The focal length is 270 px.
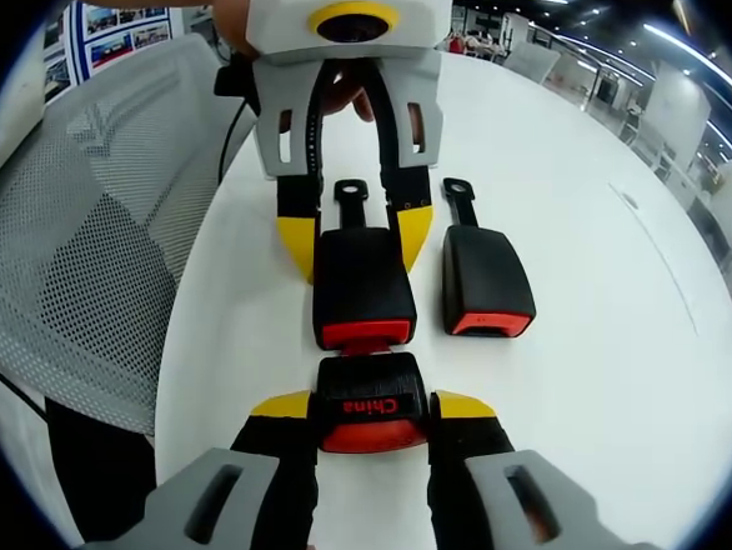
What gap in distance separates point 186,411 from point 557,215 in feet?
1.27

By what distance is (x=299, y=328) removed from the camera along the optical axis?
0.16m

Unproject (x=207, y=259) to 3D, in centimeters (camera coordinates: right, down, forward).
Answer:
(-12.7, -1.4, 18.7)

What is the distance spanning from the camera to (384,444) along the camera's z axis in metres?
0.10

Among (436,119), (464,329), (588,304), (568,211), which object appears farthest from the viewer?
(568,211)

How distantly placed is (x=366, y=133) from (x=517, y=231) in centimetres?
22.7

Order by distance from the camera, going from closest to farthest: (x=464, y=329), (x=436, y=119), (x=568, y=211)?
(x=436, y=119)
(x=464, y=329)
(x=568, y=211)

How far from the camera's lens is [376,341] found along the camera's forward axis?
133 mm

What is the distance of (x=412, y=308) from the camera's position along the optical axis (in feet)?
0.43

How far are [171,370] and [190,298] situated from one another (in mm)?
57

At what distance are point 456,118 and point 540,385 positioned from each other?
0.40 m

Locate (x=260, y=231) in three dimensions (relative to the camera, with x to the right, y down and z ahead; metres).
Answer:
(-0.087, -0.036, 0.206)

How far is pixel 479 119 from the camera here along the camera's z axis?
14.64 inches

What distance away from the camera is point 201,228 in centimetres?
21.0

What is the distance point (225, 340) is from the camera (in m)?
0.15

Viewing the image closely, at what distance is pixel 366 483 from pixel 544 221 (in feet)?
0.94

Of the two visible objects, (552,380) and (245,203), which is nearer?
(552,380)

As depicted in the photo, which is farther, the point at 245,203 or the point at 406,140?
the point at 245,203

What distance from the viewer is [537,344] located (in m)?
0.15

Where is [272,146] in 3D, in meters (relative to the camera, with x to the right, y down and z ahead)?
(-0.045, -0.063, 0.114)

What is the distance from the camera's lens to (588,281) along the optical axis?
0.19 m

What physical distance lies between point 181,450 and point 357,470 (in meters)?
0.10
